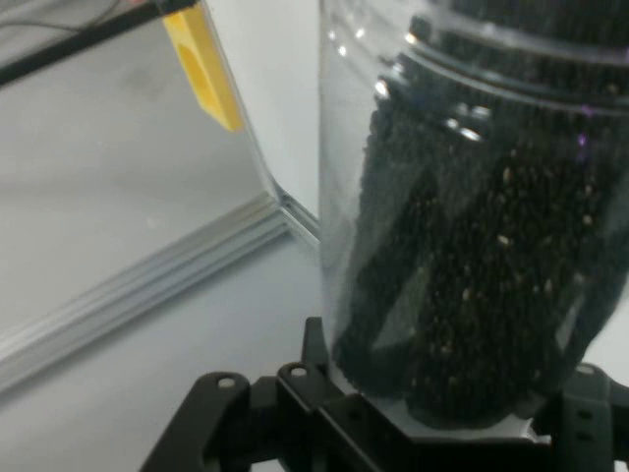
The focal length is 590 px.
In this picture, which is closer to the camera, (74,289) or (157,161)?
(74,289)

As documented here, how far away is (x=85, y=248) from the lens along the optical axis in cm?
108.6

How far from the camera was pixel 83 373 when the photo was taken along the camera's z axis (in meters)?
0.874

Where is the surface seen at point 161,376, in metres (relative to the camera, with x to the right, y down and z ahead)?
(-0.215, 0.198, 0.839)

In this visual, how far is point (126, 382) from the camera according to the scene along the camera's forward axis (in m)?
0.844

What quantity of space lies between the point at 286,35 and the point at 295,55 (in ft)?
0.060

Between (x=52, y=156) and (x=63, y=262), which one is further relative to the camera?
(x=52, y=156)

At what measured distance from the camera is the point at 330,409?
111 mm

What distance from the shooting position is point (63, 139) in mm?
1315

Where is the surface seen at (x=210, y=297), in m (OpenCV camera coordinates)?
(-0.166, 0.099, 0.946)

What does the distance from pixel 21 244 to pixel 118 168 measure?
247 millimetres

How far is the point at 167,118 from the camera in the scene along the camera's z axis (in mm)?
1350

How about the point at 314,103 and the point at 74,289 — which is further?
the point at 74,289

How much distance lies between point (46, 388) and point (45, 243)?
0.325 m

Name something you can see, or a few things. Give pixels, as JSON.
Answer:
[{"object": "jar", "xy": [473, 216]}]

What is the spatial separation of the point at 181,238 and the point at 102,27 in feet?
1.196

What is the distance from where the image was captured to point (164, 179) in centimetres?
120.8

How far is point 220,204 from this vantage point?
1146 mm
